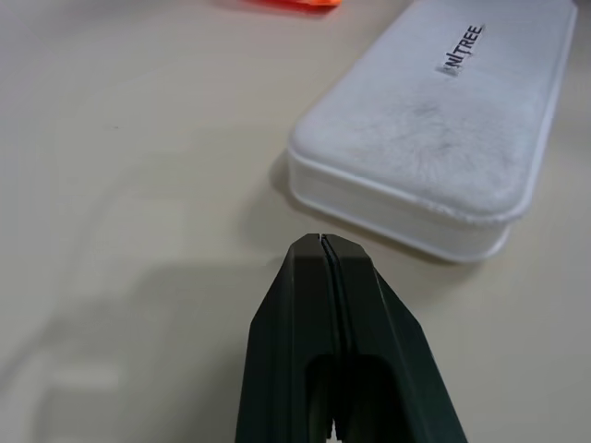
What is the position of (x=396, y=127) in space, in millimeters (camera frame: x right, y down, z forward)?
(35, -33, 126)

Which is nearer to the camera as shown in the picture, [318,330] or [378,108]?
[318,330]

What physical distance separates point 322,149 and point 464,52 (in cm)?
9.2

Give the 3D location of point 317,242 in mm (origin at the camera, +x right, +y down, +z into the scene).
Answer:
(5, 4, 85)

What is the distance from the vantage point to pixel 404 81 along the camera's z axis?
0.143 metres

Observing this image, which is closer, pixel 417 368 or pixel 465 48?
pixel 417 368

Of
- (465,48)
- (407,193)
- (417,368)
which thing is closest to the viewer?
(417,368)

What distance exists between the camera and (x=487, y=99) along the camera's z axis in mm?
136

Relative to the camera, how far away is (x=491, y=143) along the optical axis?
120mm

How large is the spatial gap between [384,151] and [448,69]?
62 millimetres

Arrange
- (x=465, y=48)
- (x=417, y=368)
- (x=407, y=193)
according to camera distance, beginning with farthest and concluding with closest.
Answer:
(x=465, y=48) > (x=407, y=193) > (x=417, y=368)

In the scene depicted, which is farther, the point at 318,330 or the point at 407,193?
the point at 407,193

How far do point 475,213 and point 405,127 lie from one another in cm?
3.8

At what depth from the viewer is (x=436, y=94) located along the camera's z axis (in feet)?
0.450

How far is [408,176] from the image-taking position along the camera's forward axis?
0.112 meters

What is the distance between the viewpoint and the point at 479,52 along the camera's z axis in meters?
0.160

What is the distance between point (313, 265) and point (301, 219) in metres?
0.077

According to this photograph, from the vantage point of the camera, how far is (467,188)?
109 mm

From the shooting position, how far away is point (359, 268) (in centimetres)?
7.2

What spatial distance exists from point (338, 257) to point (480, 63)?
0.130 metres

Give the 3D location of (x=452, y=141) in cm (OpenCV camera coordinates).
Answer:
(5.2, -2.7, 12.1)

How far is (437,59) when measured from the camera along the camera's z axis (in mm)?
154
